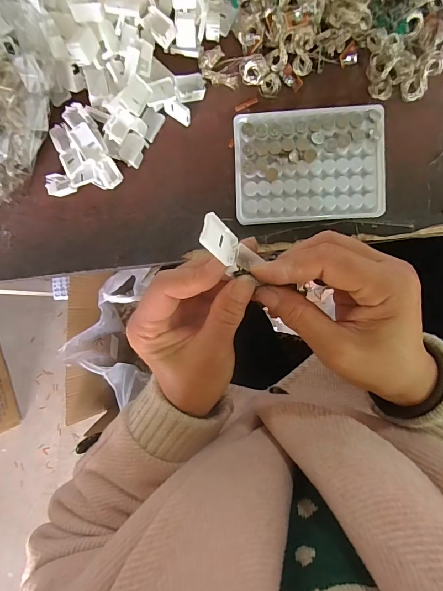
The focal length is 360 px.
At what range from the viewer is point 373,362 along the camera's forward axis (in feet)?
0.661

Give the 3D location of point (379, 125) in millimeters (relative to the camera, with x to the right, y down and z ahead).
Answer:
(138, -146, 316)

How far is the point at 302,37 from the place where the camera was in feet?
1.036

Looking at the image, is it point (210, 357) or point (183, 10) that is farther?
point (183, 10)

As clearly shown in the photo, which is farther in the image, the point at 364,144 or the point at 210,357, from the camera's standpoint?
the point at 364,144

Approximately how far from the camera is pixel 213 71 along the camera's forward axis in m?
0.336

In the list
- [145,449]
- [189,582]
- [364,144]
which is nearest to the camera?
[189,582]

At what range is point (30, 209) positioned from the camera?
0.370 meters

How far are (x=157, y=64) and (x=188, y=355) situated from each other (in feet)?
0.887

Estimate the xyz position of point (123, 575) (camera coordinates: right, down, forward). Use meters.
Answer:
(-0.055, 0.157, 0.194)

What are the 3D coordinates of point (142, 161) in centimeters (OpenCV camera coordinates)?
(-7.4, -12.6, 35.8)

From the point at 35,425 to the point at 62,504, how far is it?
0.974 m

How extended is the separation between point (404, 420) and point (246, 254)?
157 mm

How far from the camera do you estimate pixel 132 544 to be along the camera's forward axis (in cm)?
20.8

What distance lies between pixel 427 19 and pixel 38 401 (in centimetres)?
124.8

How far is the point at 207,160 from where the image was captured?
1.163ft

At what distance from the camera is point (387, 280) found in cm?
18.8

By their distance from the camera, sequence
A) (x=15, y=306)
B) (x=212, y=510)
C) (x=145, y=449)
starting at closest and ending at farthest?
(x=212, y=510) → (x=145, y=449) → (x=15, y=306)

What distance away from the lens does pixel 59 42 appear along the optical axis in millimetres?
318

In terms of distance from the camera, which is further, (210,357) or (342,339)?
(210,357)

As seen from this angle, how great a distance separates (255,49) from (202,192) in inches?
5.00

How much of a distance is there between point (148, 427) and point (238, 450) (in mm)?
71

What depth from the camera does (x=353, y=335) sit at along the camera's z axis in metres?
0.202
